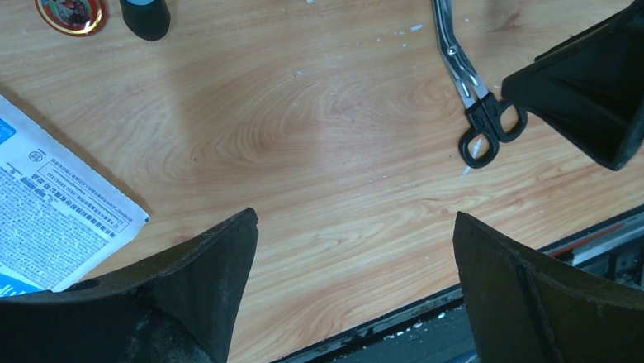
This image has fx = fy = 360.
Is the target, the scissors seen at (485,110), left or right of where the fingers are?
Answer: right
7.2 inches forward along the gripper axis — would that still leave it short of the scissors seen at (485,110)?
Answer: no
